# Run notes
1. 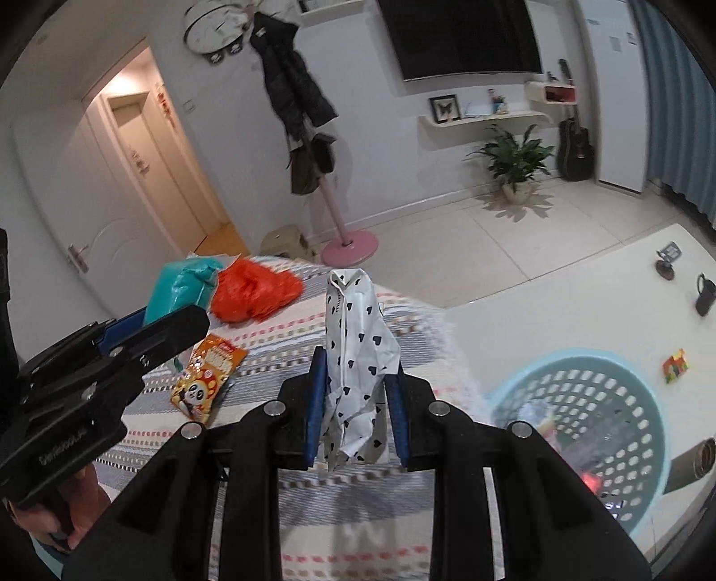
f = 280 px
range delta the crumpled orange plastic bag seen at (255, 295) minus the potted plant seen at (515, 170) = -1.0 m
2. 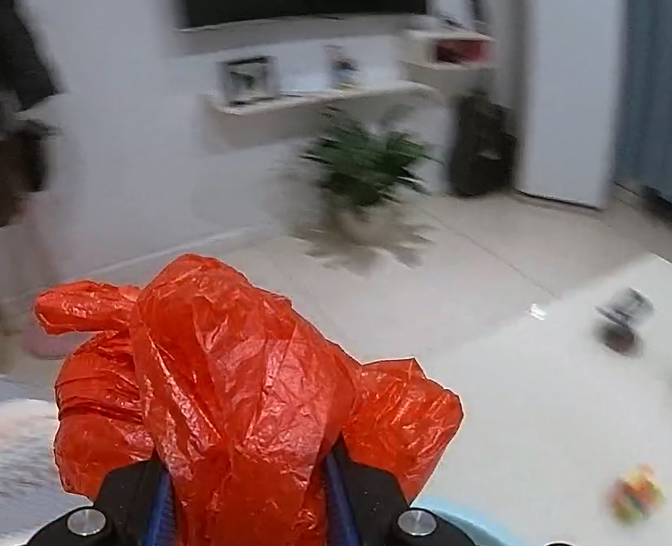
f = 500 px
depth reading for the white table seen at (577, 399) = 0.8 m
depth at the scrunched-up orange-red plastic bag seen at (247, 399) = 0.1 m
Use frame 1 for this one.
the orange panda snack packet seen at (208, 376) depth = 0.3 m
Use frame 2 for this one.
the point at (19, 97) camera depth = 1.1 m
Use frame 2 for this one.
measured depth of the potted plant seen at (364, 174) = 1.8 m
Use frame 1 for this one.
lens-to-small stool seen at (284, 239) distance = 1.6 m
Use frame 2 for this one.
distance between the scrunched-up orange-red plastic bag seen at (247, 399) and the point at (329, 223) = 2.1 m
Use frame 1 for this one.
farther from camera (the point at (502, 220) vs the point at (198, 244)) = the point at (198, 244)
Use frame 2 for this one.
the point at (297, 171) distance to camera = 2.0 m
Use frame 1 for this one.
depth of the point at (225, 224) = 3.1 m
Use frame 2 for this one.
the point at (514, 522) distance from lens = 0.6 m
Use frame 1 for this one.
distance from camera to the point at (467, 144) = 1.5 m
